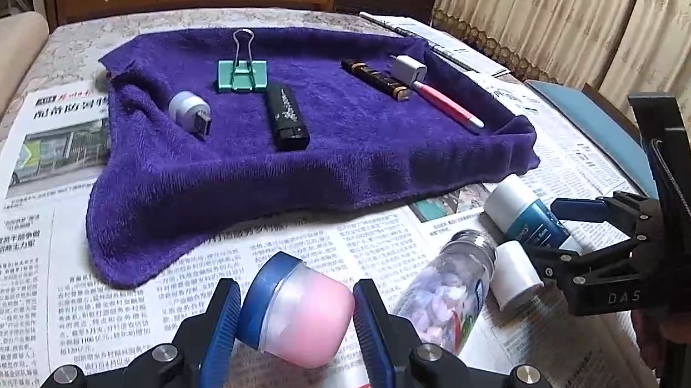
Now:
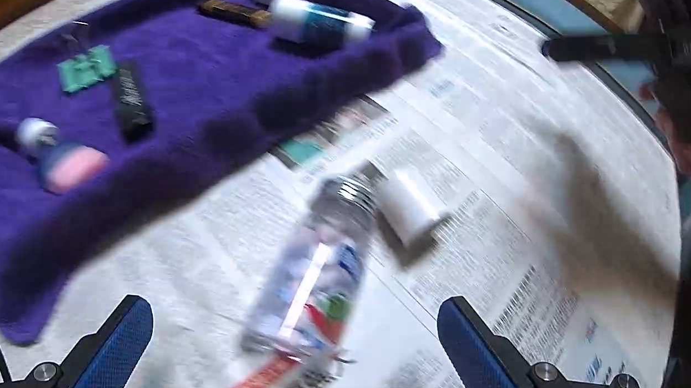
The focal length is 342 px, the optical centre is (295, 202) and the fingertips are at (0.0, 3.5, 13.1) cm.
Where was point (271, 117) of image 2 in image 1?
[416, 172]
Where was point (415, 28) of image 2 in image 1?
[527, 136]
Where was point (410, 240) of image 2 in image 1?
[506, 304]
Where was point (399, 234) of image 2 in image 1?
[497, 297]
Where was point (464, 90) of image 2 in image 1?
[553, 200]
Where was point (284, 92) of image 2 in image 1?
[430, 155]
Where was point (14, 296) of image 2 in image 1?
[139, 235]
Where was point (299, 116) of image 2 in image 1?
[435, 180]
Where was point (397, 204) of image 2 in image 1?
[501, 270]
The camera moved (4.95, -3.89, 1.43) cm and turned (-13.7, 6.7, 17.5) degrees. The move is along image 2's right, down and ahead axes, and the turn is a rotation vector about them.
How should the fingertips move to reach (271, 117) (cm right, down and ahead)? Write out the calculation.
Match in image 1: (416, 172)
Lens distortion: too large to triangulate
Depth: about 18.1 cm
Right of the camera = (x - centre x) * depth / focal length = (271 - 295) * 18.1 / 342 = -1.3 cm
Down from the camera = (y - centre y) * depth / focal length = (117 - 202) * 18.1 / 342 = -4.5 cm
From the fingertips = (right, down, depth) - fingertips = (-1.3, -4.5, 18.1) - (0.0, 3.5, 13.1) = (-1.3, -8.0, 5.0) cm
Between the fingers? no
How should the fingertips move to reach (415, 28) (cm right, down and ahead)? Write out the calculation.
Match in image 1: (527, 136)
Lens distortion: too large to triangulate
Depth: about 23.2 cm
Right of the camera: about 9.4 cm
Down from the camera: about -13.7 cm
From the fingertips = (right, down, depth) - fingertips = (9.4, -13.7, 23.2) - (0.0, 3.5, 13.1) = (9.4, -17.2, 10.1) cm
Between the fingers? no
